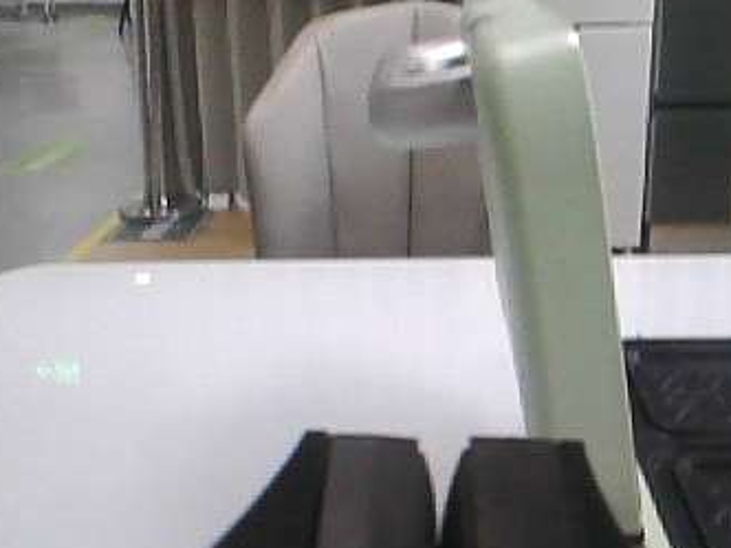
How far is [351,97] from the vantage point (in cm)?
163.5

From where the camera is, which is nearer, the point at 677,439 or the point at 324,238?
the point at 677,439

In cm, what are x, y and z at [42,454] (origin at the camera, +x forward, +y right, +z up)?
(61.9, -17.9, -10.0)

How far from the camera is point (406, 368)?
718 mm

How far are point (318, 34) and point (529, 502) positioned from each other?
1.570m

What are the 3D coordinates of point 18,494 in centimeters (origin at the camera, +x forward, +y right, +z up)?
(57.6, -17.8, -11.4)

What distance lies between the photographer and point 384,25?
1643 millimetres

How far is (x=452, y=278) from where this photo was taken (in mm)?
893

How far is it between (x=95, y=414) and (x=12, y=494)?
0.096 m

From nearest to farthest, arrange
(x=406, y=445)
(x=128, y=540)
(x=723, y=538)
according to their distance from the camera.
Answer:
(x=406, y=445) < (x=723, y=538) < (x=128, y=540)

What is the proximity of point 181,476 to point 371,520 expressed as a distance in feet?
1.654

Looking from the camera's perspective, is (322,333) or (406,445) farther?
(322,333)

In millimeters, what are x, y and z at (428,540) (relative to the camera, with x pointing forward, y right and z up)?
(101, 6, -25)

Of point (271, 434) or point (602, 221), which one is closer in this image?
point (602, 221)

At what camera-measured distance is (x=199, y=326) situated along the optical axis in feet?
2.648

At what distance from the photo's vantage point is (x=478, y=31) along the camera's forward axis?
0.362m

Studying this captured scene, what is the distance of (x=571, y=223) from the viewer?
31.2 centimetres

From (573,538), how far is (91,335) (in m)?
0.732

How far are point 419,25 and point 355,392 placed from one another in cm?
108.4

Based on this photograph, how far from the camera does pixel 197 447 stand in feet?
2.038

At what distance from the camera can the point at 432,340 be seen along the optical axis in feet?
2.515

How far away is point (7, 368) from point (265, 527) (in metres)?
0.681

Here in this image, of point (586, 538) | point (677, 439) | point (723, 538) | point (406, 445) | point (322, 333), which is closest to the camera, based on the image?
point (586, 538)
